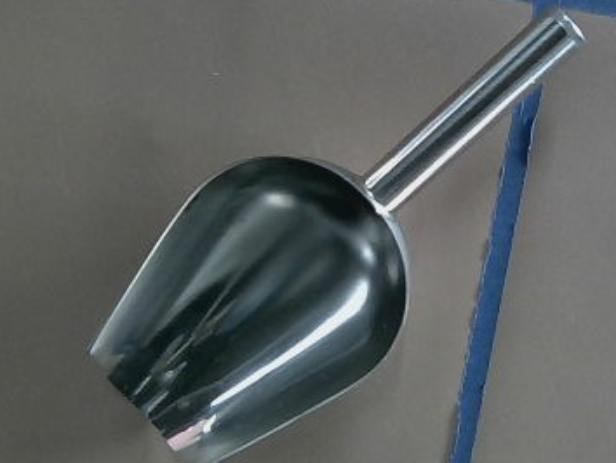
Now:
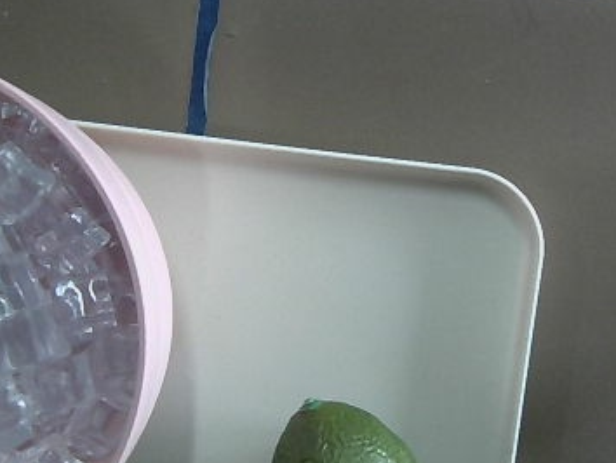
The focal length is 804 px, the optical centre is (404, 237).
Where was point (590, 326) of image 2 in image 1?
[4, 251]
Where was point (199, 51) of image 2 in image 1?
out of view
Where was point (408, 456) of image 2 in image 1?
out of view
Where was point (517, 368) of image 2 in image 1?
out of view
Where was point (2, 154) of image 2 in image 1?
out of view
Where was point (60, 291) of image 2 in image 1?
out of view
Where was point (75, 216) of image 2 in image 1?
out of view
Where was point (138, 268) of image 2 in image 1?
out of view
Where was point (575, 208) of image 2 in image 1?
out of view
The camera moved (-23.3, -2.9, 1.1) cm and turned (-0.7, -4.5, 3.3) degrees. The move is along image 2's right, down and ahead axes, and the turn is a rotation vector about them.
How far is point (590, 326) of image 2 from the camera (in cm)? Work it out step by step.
Same point in image 1: (4, 251)
Lens distortion: small
Without the rotation = (4, 251) rotated by (0.7, 4.5, -3.3) degrees = (81, 261)
Shift in x = 81 - 590 = -509 px
Pixels from centre = 81 - 404 = -323 px
Depth = (focal length * move right - pixels from centre * move ahead) / shift = (804 * (-23.3) - (-323) * 1.1) / (-509) = (-18733.2 - (-355.3)) / (-509) = -18377.9 / (-509) = 36.1 cm
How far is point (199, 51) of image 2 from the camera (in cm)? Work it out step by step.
Same point in image 1: out of view, so can't triangulate
Depth ~ 37.4 cm
